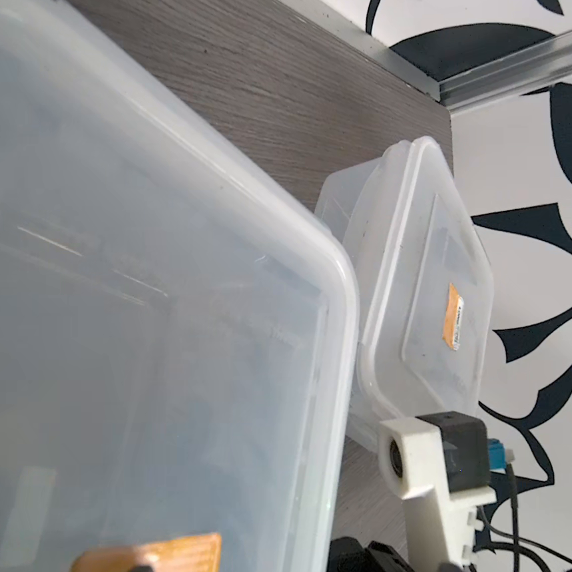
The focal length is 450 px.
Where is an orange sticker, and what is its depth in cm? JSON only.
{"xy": [453, 318], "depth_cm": 31.1}
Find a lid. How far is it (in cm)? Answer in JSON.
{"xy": [426, 282], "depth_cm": 27.9}
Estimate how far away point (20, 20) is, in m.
0.079
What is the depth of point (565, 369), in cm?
54.2
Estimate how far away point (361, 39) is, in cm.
38.9
